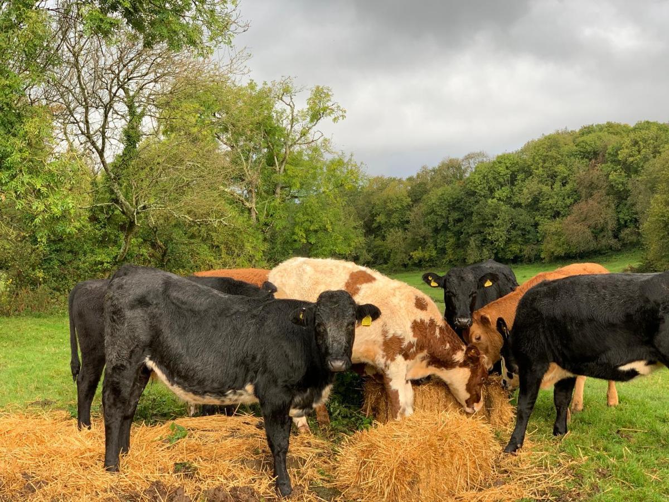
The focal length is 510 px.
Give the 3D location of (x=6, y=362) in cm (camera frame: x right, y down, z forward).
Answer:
(-793, 271, 1226)

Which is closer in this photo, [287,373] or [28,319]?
[287,373]

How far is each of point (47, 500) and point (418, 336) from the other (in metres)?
4.72

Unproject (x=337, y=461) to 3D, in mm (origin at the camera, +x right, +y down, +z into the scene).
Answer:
(36, 2472, 5945)

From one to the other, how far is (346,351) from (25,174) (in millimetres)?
12499

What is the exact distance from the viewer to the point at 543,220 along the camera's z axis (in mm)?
56719

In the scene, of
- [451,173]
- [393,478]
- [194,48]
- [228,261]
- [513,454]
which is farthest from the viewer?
[451,173]

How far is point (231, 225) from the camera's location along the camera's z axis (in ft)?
88.1

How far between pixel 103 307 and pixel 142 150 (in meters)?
18.5

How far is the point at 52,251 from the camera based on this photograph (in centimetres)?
2308

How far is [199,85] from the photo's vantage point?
22.2 meters

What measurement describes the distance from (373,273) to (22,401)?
249 inches

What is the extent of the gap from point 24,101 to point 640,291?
17448 mm

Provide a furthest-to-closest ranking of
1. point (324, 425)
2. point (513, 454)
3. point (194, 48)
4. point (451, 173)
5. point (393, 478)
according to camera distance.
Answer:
1. point (451, 173)
2. point (194, 48)
3. point (324, 425)
4. point (513, 454)
5. point (393, 478)

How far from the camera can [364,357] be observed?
7098 mm

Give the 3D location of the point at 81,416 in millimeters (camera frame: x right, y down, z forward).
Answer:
(-3328, 2171, 6648)

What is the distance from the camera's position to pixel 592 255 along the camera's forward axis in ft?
169

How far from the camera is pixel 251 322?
546 centimetres

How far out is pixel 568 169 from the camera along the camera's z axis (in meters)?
60.9

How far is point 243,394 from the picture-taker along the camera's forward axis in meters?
5.28

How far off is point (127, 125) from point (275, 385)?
20162 millimetres

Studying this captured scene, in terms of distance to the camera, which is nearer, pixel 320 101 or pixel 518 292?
pixel 518 292

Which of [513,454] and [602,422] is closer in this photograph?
[513,454]
